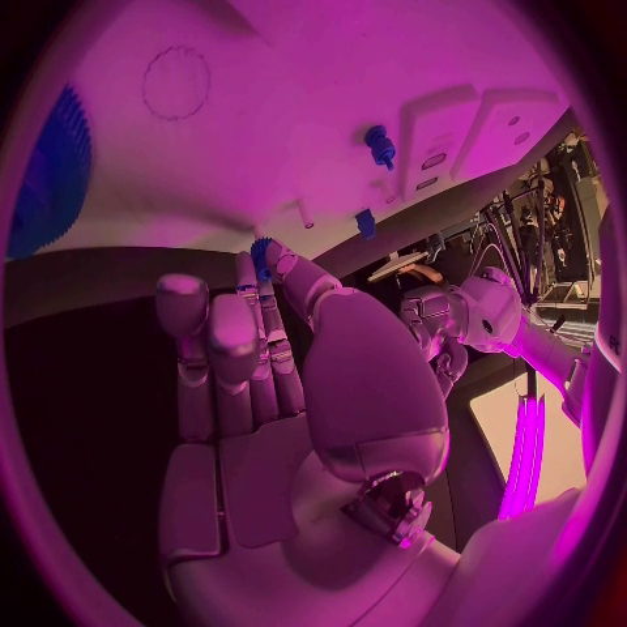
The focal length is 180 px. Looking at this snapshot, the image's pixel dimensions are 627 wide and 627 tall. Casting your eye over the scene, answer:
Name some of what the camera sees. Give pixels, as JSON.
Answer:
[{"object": "large blue gear", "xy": [51, 171]}]

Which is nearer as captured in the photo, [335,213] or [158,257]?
[158,257]

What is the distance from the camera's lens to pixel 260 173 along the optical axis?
0.084 meters

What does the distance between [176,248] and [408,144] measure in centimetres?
18.1

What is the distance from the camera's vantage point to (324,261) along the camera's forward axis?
1.113ft

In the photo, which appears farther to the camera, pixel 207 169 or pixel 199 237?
pixel 199 237

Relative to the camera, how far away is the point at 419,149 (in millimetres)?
88

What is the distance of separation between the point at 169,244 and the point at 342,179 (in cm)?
13.3

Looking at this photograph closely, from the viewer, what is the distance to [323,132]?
0.073 metres

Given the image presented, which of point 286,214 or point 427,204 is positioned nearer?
point 286,214

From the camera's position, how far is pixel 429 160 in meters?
0.100

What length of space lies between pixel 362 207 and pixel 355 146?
0.292ft

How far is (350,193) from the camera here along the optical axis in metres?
0.140

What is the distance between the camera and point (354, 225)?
212 mm

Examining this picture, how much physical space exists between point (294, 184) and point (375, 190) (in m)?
0.086

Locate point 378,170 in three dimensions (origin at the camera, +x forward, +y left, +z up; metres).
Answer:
(0.116, -0.055, 0.091)

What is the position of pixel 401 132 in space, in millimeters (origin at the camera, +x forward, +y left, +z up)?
(80, -59, 93)

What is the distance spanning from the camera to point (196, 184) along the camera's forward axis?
0.229 feet
